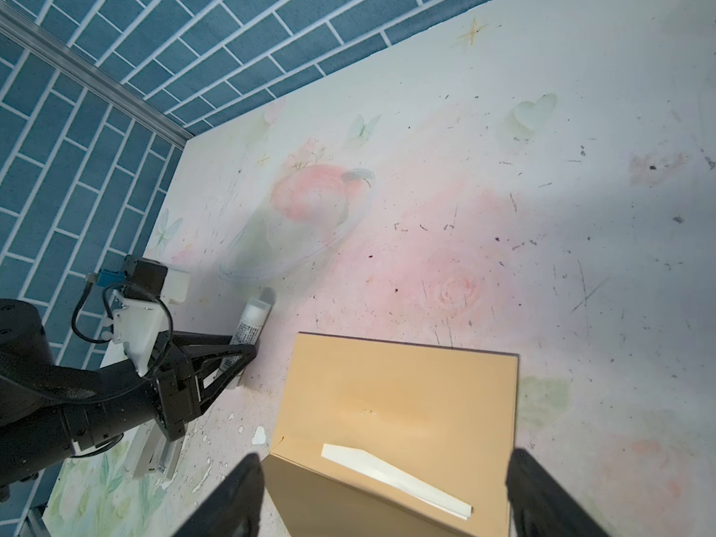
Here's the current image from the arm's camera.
1. Does the spot at pixel (617, 441) appear closer to the camera than the spot at pixel (509, 282) in this picture? Yes or no?
yes
2. From where this photo was taken, how far away is the spot at pixel (168, 273) (cm)? Tell me briefly.
Somewhere near 29.4 cm.
3. What distance separates the spot at pixel (10, 353) from the camera (cm)? Tell me briefly.
The spot at pixel (10, 353) sits about 22.1 cm away.
4. Which of the spot at pixel (101, 528) and the spot at pixel (395, 442) is at the front, depth-wise? Tell me briefly.
Going with the spot at pixel (395, 442).
5. How far does the camera sit from the spot at pixel (117, 95) (cm)? Tell me briefly.
Maybe 70.3 cm.
6. Length of the straight line joining the spot at pixel (117, 95) and the spot at pixel (617, 441) (cm)? Tell me briefly.
They're about 92.1 cm apart.
7. distance the spot at pixel (101, 528) and the spot at pixel (168, 273)
(in cm) Tell me briefly.
~40.5 cm
